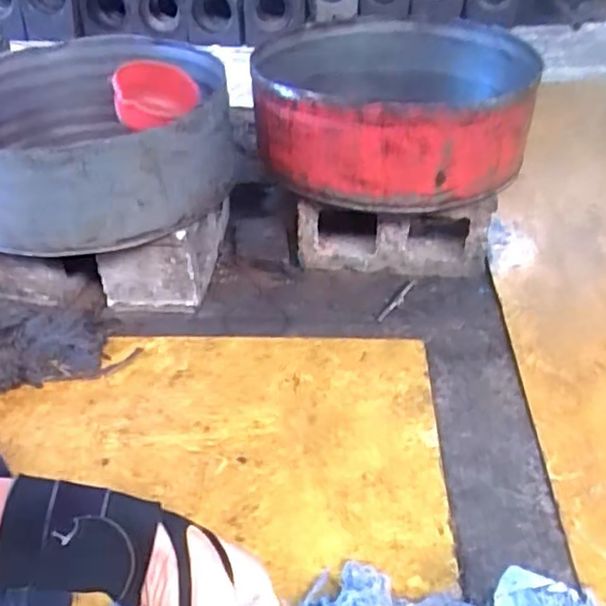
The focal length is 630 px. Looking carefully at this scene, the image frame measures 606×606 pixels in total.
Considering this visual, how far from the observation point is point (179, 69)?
53.45 inches

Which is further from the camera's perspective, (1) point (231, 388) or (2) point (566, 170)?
(2) point (566, 170)

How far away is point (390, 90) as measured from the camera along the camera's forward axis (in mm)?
1403

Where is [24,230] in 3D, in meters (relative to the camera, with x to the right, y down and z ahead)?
(-0.473, -0.122, 1.074)

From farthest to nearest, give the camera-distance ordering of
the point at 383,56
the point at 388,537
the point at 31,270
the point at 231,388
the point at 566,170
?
1. the point at 566,170
2. the point at 383,56
3. the point at 31,270
4. the point at 231,388
5. the point at 388,537

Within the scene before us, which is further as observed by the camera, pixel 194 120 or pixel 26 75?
pixel 26 75

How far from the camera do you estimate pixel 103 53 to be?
53.56 inches

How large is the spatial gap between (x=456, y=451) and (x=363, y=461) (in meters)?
0.14

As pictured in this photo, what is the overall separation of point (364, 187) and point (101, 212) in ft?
1.50

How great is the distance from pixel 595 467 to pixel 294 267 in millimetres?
659

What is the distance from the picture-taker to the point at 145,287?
3.888ft

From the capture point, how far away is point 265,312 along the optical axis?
120.6 centimetres

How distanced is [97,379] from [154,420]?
138 mm

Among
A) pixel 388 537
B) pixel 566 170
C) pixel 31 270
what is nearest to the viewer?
pixel 388 537

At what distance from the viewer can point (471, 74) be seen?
1.38 meters

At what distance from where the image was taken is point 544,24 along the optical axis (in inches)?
93.99

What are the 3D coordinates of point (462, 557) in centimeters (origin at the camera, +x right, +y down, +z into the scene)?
(20.6, 32.9, 82.1)

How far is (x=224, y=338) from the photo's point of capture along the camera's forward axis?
3.753 feet

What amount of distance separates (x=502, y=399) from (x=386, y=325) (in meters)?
0.25

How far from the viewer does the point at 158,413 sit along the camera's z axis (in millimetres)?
1031

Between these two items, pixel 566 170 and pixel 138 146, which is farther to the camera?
pixel 566 170

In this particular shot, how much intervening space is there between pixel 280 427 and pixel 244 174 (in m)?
0.78

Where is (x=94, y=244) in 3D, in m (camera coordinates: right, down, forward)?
(-0.353, -0.098, 1.069)
